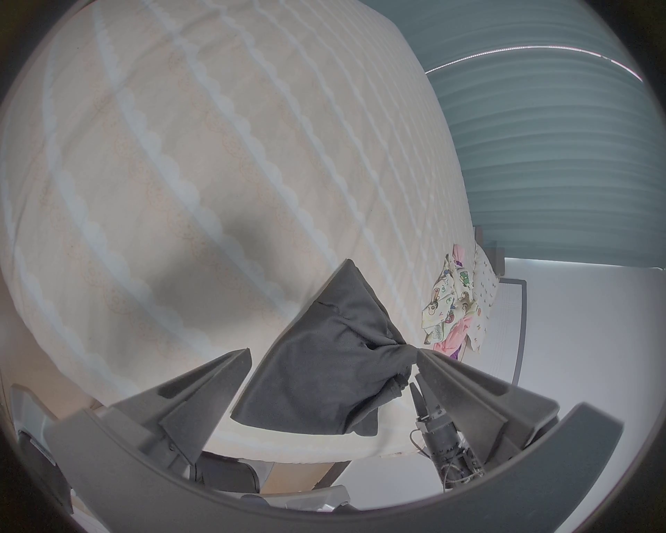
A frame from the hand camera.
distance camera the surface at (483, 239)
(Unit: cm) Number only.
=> 141.2
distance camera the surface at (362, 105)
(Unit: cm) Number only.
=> 23.9
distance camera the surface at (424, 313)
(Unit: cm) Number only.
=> 43.4
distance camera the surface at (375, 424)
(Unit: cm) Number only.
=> 29.2
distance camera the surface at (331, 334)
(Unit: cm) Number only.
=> 20.4
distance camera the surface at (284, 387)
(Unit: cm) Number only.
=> 16.7
